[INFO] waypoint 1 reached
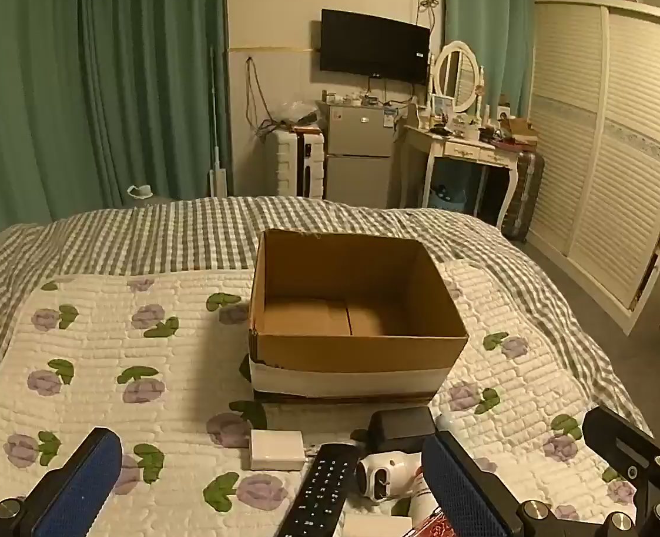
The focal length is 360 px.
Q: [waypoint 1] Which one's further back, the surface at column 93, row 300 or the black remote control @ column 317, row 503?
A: the surface at column 93, row 300
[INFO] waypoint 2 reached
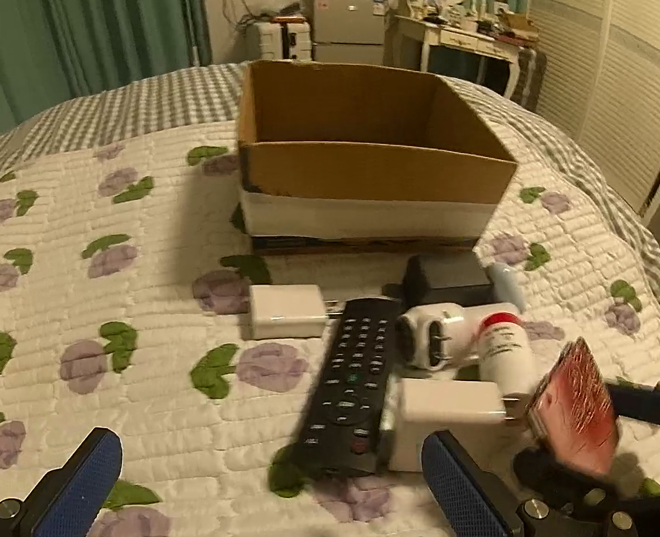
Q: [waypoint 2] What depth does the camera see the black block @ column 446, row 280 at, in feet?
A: 0.9ft
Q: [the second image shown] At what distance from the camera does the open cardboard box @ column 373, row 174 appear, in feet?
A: 0.8ft
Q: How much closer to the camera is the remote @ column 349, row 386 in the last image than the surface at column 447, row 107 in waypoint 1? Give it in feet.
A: 6.8ft
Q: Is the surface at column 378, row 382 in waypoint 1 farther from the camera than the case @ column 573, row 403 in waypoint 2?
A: yes
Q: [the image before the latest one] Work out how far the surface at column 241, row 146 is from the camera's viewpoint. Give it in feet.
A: 7.4ft
